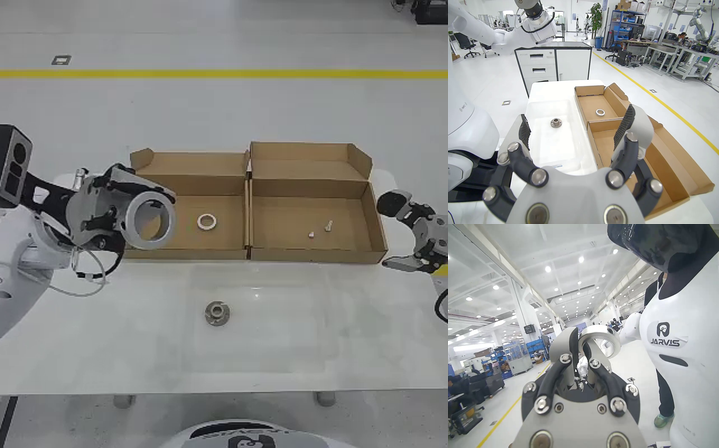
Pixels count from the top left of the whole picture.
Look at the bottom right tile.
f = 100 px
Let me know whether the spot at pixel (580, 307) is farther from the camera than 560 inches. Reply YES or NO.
NO.

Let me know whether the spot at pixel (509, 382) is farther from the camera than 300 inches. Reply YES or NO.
NO.

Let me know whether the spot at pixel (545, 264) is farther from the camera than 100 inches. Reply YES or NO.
YES.

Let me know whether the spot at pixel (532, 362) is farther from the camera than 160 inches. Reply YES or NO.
YES.

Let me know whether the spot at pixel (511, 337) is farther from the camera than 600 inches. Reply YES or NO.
NO.

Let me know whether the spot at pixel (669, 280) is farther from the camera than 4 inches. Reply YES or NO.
YES.

